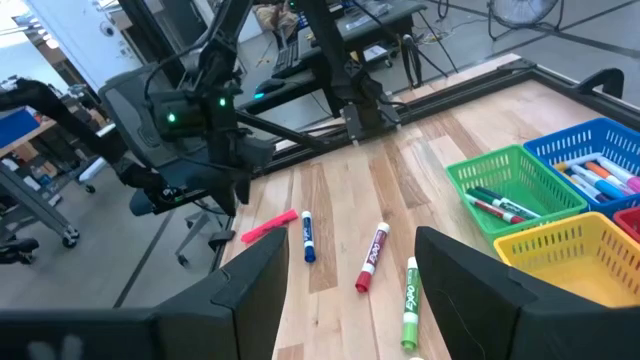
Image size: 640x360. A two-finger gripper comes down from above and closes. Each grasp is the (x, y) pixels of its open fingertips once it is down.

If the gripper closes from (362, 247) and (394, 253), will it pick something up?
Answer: Yes

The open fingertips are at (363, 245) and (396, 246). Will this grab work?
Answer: Yes

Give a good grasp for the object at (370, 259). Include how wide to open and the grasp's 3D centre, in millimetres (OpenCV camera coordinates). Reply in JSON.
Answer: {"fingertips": [[364, 256], [386, 259]], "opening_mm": 35, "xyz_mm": [80, 112, 478]}

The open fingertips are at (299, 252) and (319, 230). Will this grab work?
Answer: Yes

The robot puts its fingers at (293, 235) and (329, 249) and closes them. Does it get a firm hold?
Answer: Yes

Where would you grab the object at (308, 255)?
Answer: [[300, 240], [319, 233]]

